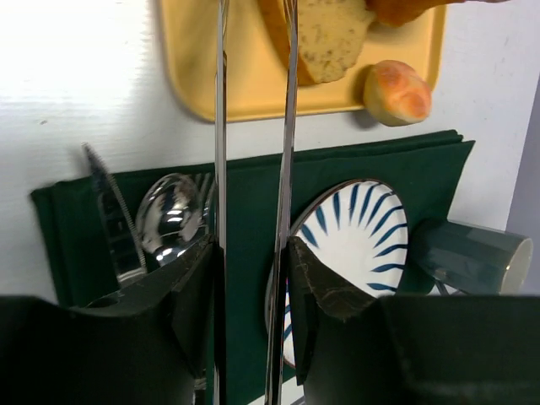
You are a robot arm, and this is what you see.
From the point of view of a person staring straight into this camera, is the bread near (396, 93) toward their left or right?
left
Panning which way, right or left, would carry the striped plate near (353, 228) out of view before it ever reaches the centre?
left
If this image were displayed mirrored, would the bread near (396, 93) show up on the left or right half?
left
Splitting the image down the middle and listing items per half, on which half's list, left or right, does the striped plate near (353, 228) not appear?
left
